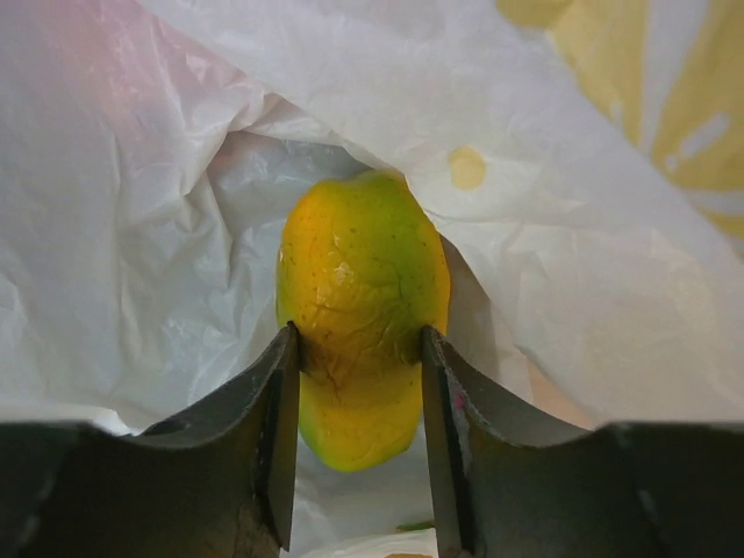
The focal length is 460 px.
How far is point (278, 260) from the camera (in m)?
0.152
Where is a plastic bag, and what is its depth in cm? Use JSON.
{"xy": [169, 127], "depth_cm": 16.9}
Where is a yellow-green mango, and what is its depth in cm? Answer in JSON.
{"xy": [363, 273], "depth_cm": 13.5}
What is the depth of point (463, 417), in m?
0.084
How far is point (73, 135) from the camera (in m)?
0.180
